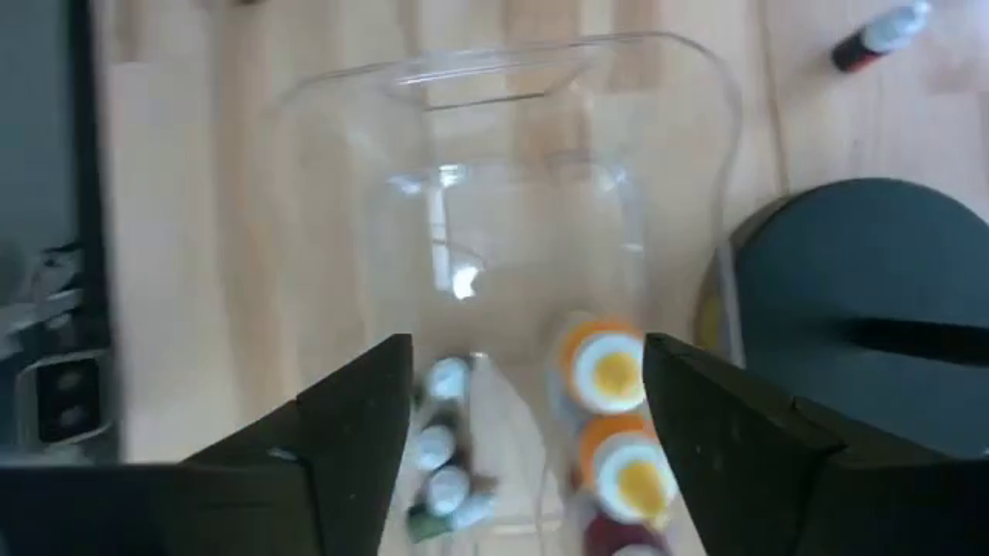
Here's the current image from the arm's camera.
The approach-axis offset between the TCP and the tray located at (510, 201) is 6.9 in.
